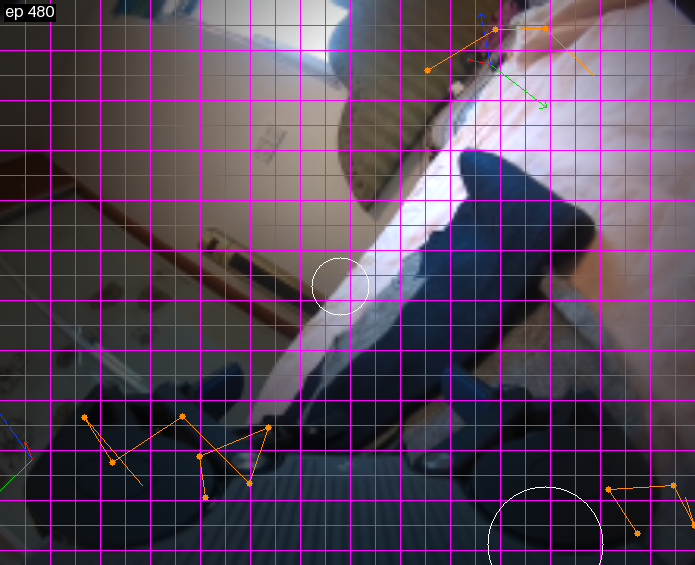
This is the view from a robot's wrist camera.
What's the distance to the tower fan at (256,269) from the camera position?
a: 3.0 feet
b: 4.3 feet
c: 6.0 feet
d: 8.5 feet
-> b
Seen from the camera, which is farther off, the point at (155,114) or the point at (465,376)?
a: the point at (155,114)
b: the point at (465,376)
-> a
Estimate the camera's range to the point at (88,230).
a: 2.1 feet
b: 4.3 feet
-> b
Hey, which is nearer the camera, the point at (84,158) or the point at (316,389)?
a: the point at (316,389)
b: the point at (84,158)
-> a
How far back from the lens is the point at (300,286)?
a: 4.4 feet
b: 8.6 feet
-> a
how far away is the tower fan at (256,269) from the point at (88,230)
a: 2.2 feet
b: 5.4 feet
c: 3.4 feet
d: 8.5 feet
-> c
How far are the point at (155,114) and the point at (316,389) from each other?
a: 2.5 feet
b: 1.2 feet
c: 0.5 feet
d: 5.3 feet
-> d
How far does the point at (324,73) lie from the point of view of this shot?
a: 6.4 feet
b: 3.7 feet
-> b
